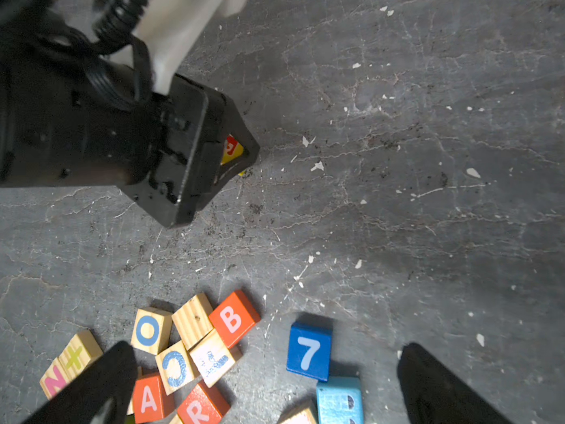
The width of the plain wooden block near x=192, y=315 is 34 millimetres.
